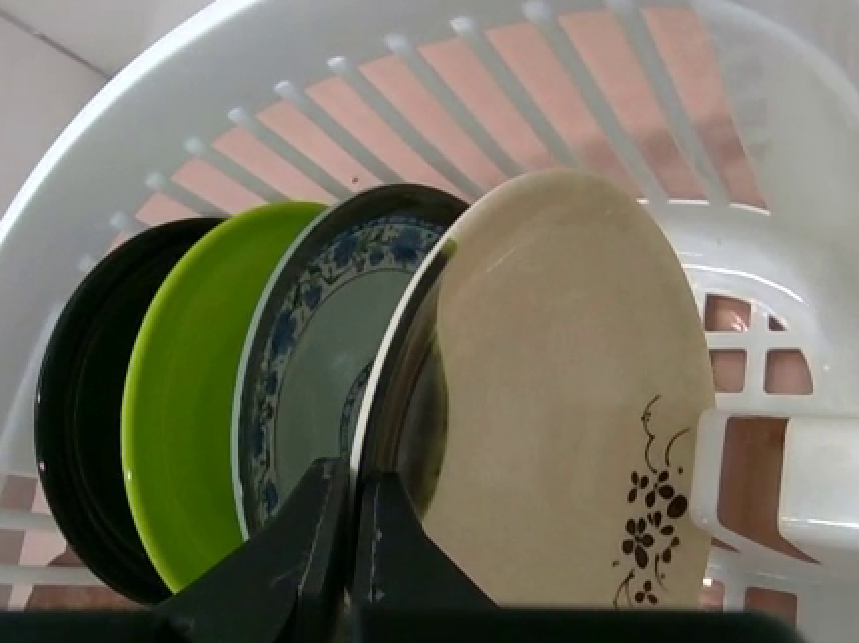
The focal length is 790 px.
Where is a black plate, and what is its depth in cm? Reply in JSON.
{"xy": [91, 347], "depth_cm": 26.3}
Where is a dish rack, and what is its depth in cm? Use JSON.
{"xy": [783, 75], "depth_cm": 16.5}
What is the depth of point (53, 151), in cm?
26.8
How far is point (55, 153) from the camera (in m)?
0.268
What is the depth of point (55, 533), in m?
0.329
